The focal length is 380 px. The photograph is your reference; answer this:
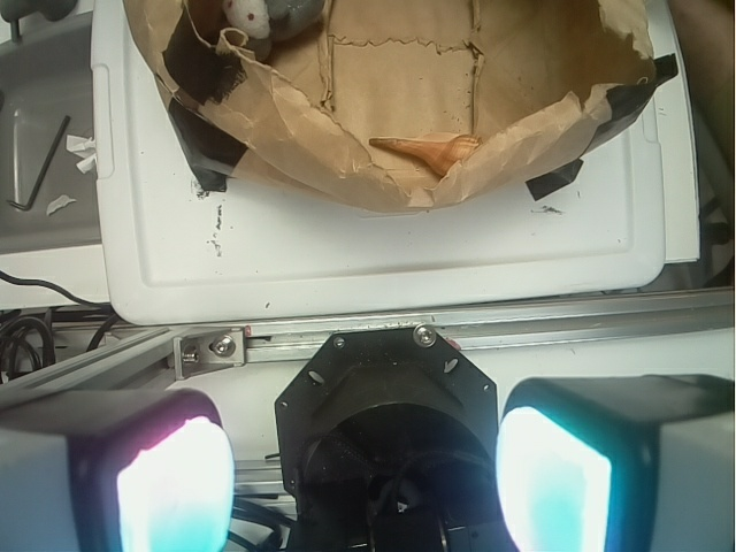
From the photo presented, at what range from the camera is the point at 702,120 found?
26.4 cm

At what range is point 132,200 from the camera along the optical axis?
0.270m

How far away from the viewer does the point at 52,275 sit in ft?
0.914

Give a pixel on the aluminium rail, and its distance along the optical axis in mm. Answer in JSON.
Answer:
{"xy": [483, 334], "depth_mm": 263}

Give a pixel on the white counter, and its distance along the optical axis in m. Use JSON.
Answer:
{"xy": [380, 259], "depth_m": 0.267}

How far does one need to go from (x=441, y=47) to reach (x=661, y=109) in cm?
17.6

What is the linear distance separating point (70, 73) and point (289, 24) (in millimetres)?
186

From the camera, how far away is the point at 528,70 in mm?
269

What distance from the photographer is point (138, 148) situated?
0.893 ft

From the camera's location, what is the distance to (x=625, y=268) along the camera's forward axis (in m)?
0.263

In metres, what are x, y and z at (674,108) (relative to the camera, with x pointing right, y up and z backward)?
(0.250, 0.134, -0.265)

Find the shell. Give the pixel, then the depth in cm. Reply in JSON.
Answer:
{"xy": [427, 150], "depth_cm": 25.9}

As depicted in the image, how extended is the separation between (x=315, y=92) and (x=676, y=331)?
0.318 meters

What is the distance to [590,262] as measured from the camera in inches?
10.34

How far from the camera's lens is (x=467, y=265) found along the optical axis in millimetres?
264

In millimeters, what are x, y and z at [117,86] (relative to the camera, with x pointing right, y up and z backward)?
(-175, 148, -272)

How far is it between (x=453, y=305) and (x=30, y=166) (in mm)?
346
